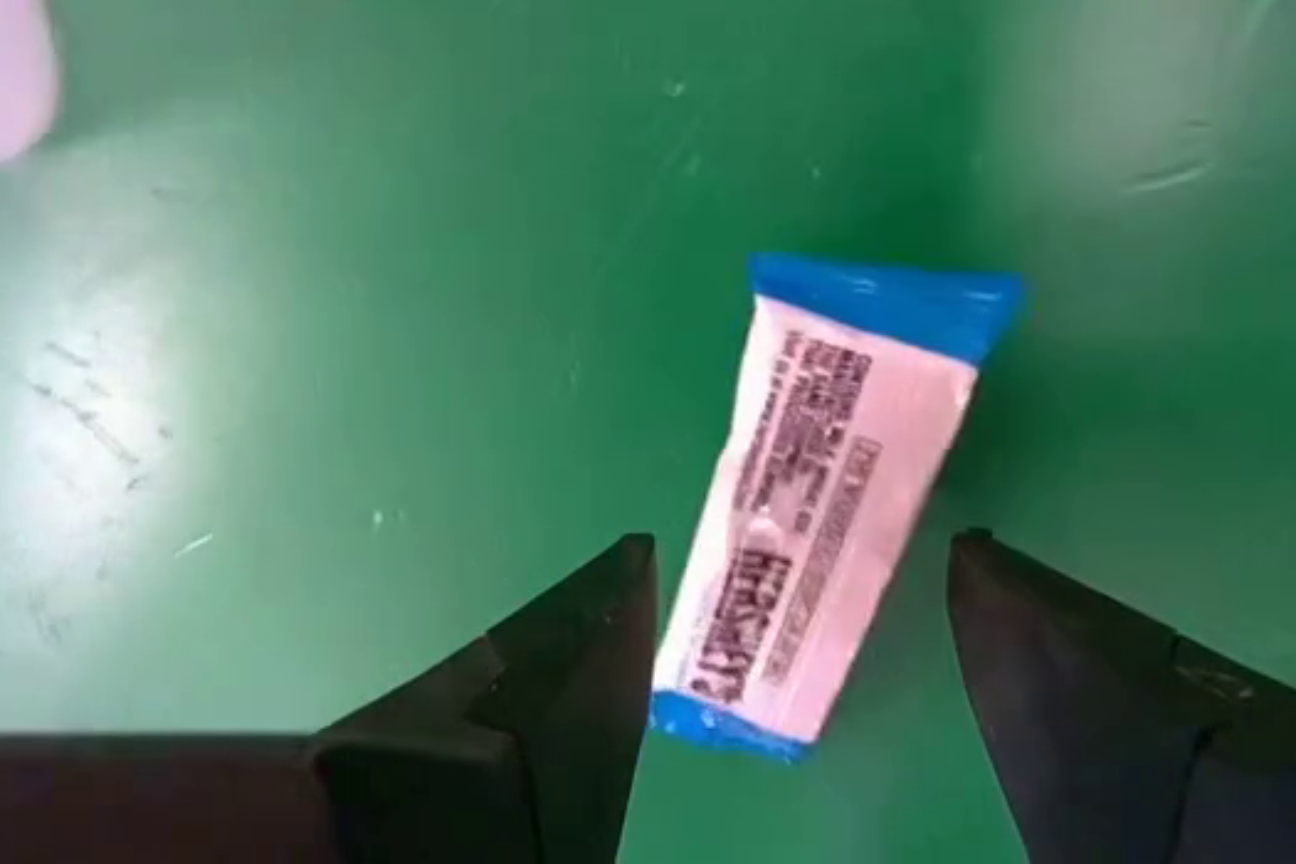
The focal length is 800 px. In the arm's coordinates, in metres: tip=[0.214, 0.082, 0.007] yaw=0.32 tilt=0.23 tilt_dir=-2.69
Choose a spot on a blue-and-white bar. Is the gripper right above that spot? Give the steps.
Blue-and-white bar: pixel (838, 509)
Where the gripper would land: (812, 546)
Error right in the picture ~ 0.003 m
Error up in the picture ~ 0.006 m
Picture right, in the arm's axes = (cos(yaw), sin(yaw)) = (cos(0.32), sin(0.32)) = (0.949, 0.315)
Picture up, in the arm's axes = (-sin(yaw), cos(yaw)) = (-0.315, 0.949)
Move = error right * picture right + error up * picture up = 0.003 * (0.949, 0.315) + 0.006 * (-0.315, 0.949) = (0.001, 0.007) m
New position = tip + move = (0.214, 0.082) + (0.001, 0.007) = (0.215, 0.089) m
Length of the move = sqrt(0.001**2 + 0.007**2) = 0.007 m
Lined up (within 0.02 m)? 0.007 < 0.02, so yes
